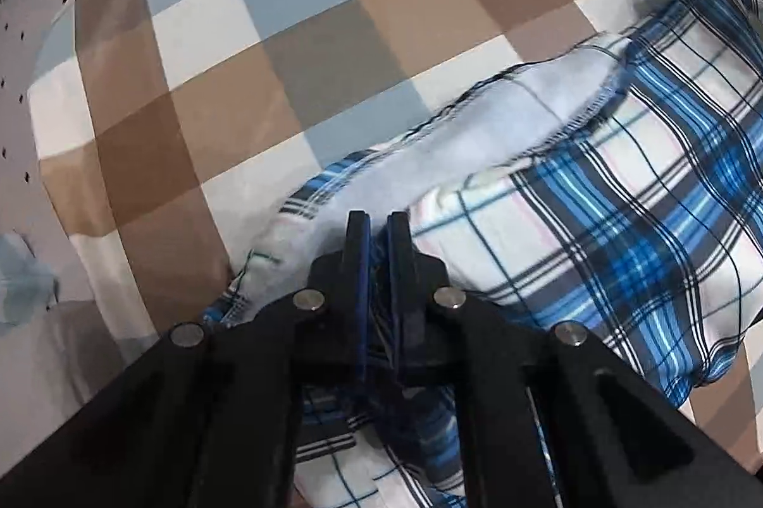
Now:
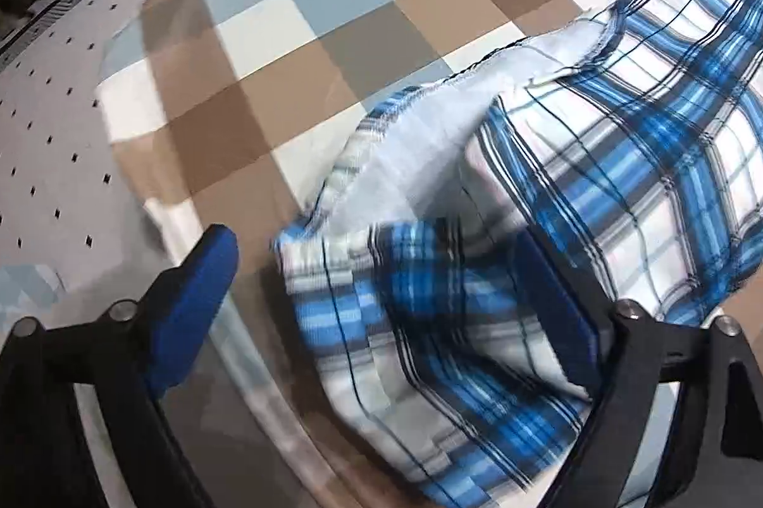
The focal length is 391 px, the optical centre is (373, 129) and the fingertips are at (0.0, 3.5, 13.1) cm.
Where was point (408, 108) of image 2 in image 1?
[346, 187]
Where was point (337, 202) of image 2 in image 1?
[259, 293]
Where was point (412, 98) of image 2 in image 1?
[353, 172]
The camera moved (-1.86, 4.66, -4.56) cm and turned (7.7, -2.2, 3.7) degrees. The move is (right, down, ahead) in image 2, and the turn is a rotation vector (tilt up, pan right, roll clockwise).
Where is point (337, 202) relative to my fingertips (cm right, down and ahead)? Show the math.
Match in image 1: (259, 293)
Lens distortion: noticeable, but triangulation still works here
Without the rotation = (259, 293) rotated by (-7.7, 2.2, -3.7) degrees = (281, 364)
Disparity in y = 364 − 202 = 162 px
Pixels from centre = 364 − 129 = 235 px
Depth = (focal length × move down − pixels from centre × move ahead) ÷ disparity = (391 × 4.66 − 235 × (-4.56)) ÷ 162 = (1822.06 − (-1071.6)) ÷ 162 = 2893.66 ÷ 162 = 17.9 cm
Right of the camera = (x − centre x) × depth ÷ focal length = (337 − 373) × 17.9 ÷ 391 = -1.6 cm
Down from the camera = (y − centre y) × depth ÷ focal length = (202 − 129) × 17.9 ÷ 391 = 3.3 cm
From the fingertips = (right, down, depth) − fingertips = (-1.6, 3.3, 17.9) − (0.0, 3.5, 13.1) = (-1.6, -0.2, 4.8) cm
Between the fingers? no
